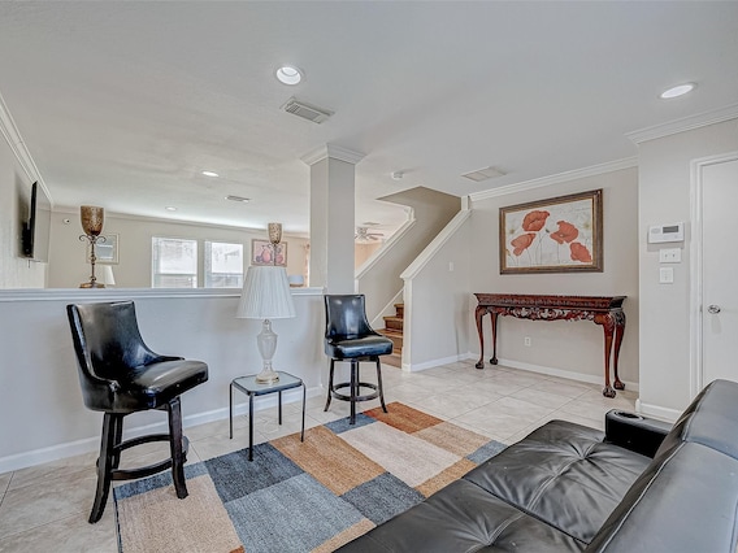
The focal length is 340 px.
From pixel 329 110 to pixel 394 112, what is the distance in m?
0.49

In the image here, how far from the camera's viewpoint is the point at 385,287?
579 cm

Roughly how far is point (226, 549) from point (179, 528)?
0.28 meters

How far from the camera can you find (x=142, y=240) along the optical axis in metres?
6.54

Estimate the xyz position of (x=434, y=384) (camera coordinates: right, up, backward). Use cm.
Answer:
(69, -116, -371)

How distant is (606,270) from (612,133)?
1510 mm

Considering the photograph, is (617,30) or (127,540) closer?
(127,540)

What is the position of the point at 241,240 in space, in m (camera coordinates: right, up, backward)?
(-3.06, 0.85, -8.00)

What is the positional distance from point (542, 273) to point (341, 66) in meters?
3.44

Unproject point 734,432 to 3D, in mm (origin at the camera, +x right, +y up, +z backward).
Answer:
(849, -365, -844)

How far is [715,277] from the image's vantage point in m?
2.74

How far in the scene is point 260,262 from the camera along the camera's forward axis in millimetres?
8347

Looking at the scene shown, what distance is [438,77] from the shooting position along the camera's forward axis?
215 cm

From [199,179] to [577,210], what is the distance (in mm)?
4527

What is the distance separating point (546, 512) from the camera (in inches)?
42.8

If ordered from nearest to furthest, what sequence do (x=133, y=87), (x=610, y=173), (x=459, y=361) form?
(x=133, y=87)
(x=610, y=173)
(x=459, y=361)

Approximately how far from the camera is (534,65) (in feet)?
6.74

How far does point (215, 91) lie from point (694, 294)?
387 centimetres

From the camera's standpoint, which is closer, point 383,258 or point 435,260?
point 435,260

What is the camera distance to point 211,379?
2646mm

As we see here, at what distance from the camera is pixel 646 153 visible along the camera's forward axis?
9.99 feet

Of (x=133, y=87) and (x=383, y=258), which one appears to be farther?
(x=383, y=258)

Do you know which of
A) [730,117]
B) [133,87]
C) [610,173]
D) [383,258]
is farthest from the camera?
[383,258]
